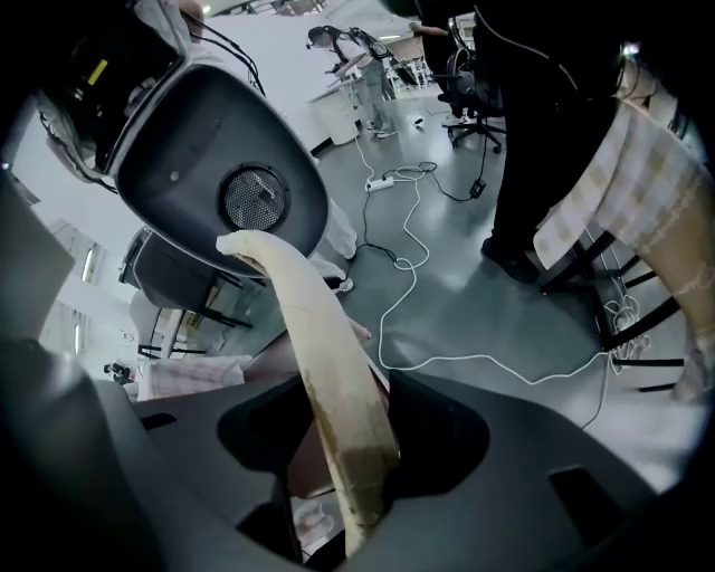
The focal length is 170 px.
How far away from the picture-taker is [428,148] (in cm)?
124.3

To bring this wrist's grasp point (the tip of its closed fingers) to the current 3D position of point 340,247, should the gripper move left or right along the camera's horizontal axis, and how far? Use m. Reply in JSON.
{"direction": "left", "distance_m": 0.068}

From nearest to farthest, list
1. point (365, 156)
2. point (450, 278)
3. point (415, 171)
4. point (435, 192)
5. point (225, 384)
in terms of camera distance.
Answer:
point (225, 384) → point (450, 278) → point (435, 192) → point (415, 171) → point (365, 156)

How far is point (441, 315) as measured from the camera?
2.223 ft

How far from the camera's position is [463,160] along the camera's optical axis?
1.02m

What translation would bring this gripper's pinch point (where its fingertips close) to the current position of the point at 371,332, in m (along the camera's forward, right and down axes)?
(0.660, 0.090, 0.147)

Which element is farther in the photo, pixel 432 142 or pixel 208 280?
pixel 432 142

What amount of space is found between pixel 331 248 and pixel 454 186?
0.95m

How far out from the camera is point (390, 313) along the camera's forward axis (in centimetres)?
77.1

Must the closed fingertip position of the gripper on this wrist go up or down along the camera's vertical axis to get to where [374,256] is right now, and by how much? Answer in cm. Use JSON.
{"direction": "up", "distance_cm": 24.0}

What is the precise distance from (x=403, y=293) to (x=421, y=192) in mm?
759

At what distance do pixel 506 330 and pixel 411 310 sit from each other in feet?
1.38

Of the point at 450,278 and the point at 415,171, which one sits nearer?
the point at 450,278

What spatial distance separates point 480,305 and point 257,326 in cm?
132.2

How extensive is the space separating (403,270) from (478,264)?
37.2cm

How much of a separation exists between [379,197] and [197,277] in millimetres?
1277

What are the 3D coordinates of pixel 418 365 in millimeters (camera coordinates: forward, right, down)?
(632, 265, 314)

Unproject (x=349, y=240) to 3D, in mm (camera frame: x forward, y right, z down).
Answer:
(920, -25, -272)

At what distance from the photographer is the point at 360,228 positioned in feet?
3.54

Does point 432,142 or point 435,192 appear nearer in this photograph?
point 435,192

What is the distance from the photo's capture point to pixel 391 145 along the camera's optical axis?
4.850 feet

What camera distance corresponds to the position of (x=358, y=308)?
843 mm

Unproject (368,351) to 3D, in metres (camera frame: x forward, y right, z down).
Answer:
(0.737, 0.066, 0.281)

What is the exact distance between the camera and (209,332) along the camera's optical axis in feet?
4.33

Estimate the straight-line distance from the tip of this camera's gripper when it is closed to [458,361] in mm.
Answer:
676

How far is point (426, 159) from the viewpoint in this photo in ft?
3.84

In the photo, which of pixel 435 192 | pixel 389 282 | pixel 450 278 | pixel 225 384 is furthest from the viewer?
pixel 435 192
